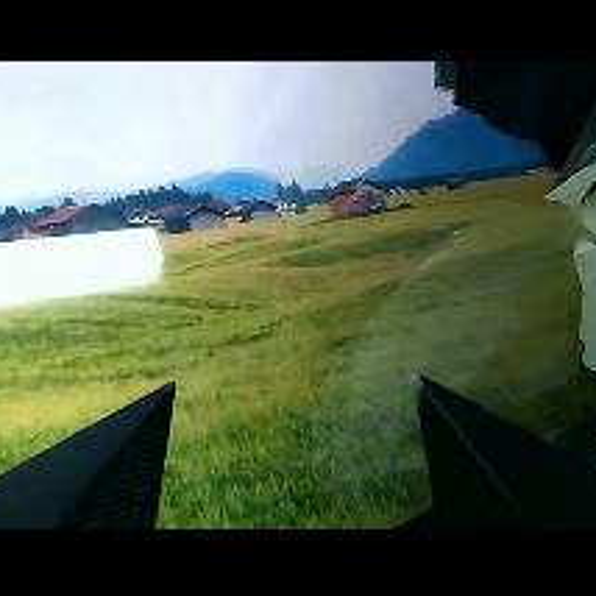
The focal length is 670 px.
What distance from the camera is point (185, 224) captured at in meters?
0.654

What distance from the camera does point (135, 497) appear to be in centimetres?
13.4

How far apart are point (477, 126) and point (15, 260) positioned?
0.729 metres

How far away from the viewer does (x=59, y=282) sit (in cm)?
55.8

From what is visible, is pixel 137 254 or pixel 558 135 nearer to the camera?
pixel 137 254

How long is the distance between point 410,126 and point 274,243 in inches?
12.98

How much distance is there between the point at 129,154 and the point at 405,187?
379mm

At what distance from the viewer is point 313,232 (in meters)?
0.747

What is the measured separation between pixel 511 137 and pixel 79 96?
702mm

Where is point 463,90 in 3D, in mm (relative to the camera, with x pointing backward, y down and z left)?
(-1003, -308, -245)

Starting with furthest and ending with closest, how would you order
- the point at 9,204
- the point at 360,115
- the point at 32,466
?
the point at 360,115 > the point at 9,204 > the point at 32,466

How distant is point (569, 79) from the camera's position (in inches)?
41.57

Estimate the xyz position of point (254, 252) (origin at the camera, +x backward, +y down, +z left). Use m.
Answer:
(-0.689, -0.047, 0.044)

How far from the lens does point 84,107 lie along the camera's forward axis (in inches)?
24.58

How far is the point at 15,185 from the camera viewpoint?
565mm

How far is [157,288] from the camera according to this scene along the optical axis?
1.994 feet

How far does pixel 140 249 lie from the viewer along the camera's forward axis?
2.016 ft

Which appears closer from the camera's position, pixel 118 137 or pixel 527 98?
pixel 118 137

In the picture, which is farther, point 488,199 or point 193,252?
point 488,199

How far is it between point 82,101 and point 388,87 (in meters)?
0.451

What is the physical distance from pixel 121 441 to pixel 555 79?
1.078 meters

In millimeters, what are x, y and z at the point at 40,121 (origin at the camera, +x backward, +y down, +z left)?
(-594, -159, 231)

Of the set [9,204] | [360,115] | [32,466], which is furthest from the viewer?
[360,115]
